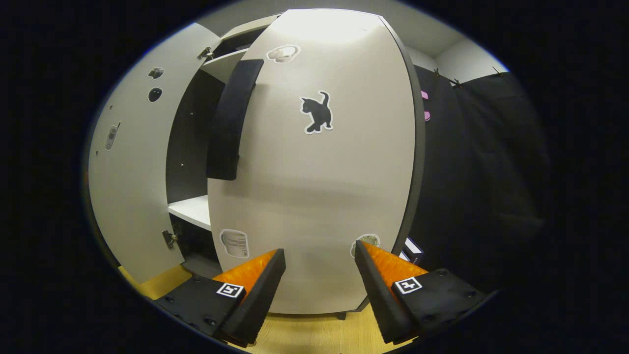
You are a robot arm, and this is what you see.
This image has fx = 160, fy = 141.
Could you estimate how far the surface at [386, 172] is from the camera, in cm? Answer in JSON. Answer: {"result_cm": 17.6}
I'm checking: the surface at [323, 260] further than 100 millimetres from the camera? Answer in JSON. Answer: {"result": true}
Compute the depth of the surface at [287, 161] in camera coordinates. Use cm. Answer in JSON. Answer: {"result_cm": 16.6}
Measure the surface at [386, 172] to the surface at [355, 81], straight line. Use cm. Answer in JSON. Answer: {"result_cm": 13.8}
